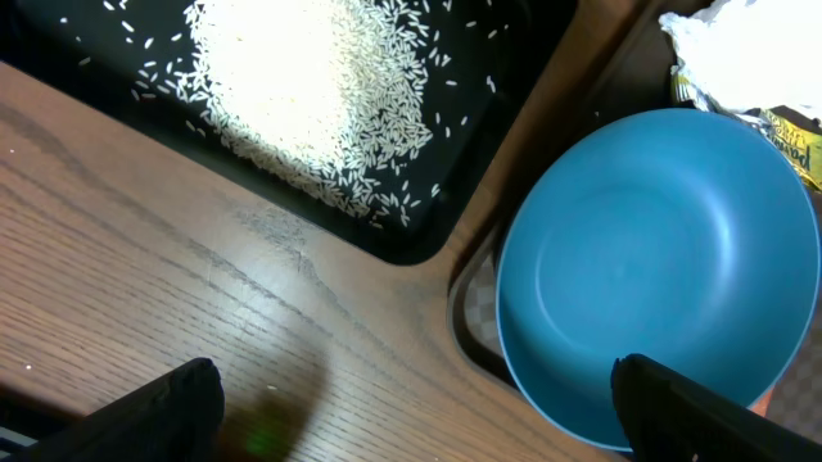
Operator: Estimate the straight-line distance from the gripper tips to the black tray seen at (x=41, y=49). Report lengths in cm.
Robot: 26.7 cm, roughly.
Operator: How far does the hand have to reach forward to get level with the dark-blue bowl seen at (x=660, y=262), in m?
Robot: Still 0.175 m.
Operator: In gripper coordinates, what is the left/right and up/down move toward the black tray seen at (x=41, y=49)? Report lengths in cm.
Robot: Aligning the claw with the black tray seen at (x=41, y=49) in the end effector's frame takes 19.7 cm to the left and 6.3 cm up.
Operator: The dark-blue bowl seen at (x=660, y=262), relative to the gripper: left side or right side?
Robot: Pretty sure it's right.
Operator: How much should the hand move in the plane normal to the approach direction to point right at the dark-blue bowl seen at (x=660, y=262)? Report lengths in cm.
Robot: Shift 16.9 cm to the right and 7.1 cm down.
